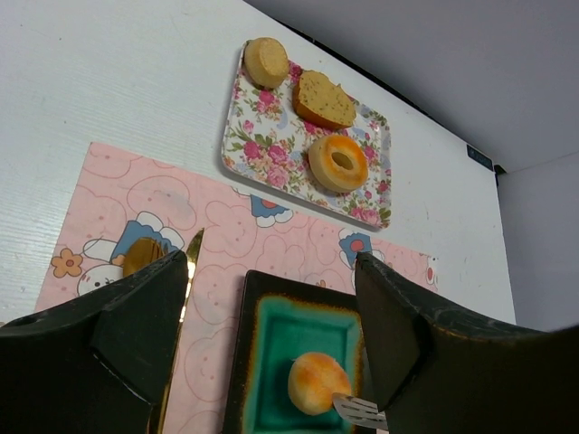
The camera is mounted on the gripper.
Question: The surface at <273, 203> and the surface at <167, 180>: which of them is farther from the lens? Answer in a sentence.
Answer: Of the surface at <273, 203> and the surface at <167, 180>, the one farther from the camera is the surface at <273, 203>.

Question: Along the viewing direction, how far away is the surface at <422, 63> (meters)? Answer in a sentence.
Answer: The distance between the lens and the surface at <422, 63> is 0.654 m.

Question: The surface at <435, 204> or the surface at <218, 268>: which one is farther away from the camera? Answer in a sentence.
Answer: In this photo, of the surface at <435, 204> and the surface at <218, 268>, the more distant one is the surface at <435, 204>.

